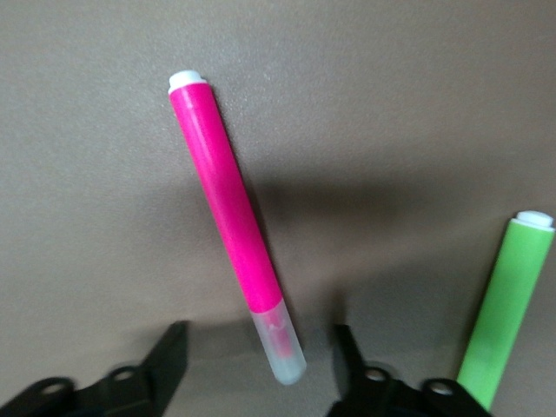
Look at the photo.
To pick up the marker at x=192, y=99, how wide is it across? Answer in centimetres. 1.4 centimetres
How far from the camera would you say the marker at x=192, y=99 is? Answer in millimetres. 117 millimetres
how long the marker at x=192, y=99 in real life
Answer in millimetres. 131 millimetres
